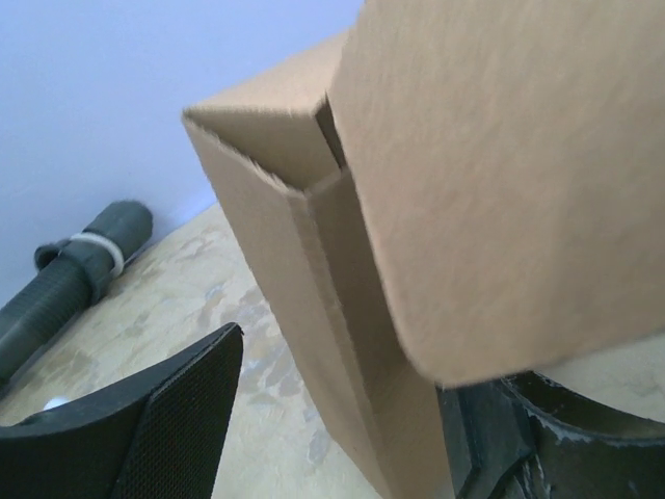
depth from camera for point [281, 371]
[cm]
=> 31.1 cm
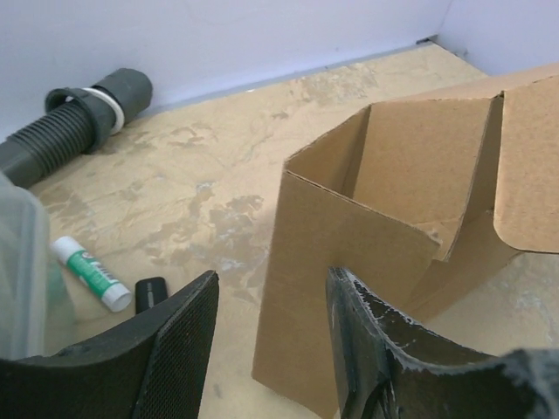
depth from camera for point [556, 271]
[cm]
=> 37.4 cm
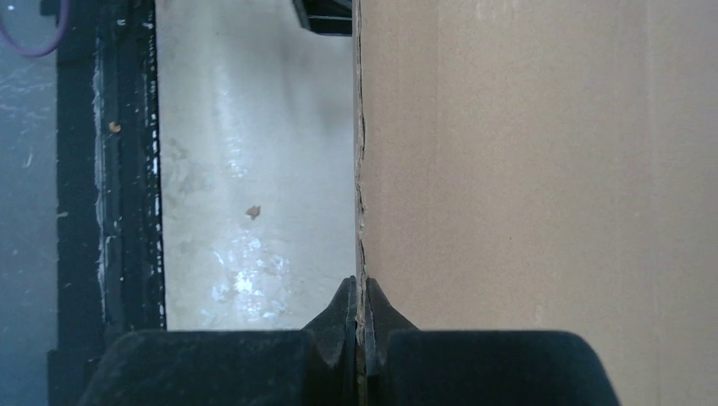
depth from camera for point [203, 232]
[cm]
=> 40.5 cm
